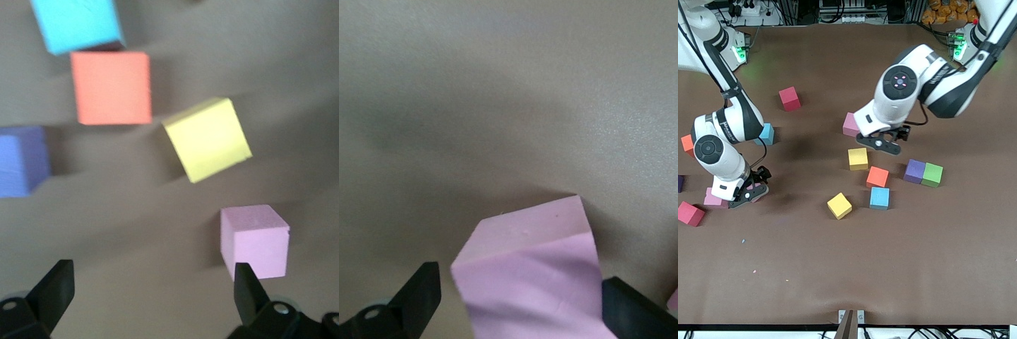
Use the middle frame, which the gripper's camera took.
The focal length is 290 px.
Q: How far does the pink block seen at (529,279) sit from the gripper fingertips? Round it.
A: Around 2 in.
